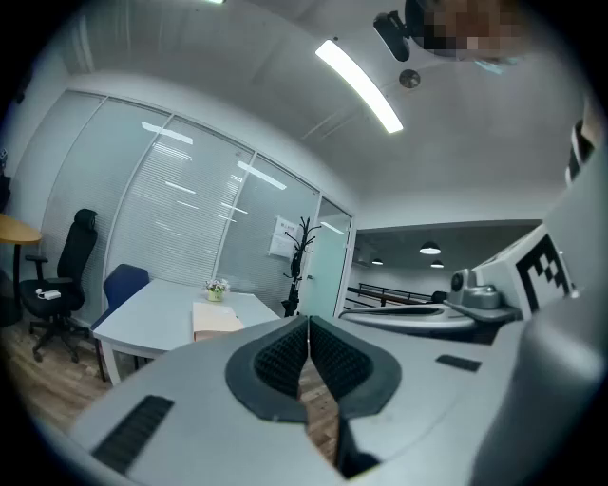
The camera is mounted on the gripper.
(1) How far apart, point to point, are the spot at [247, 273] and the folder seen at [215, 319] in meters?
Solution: 0.88 m
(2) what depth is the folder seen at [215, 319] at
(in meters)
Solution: 0.58 m
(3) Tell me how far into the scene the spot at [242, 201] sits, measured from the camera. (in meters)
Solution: 1.42 m
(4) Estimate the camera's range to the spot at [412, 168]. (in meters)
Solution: 2.02 m
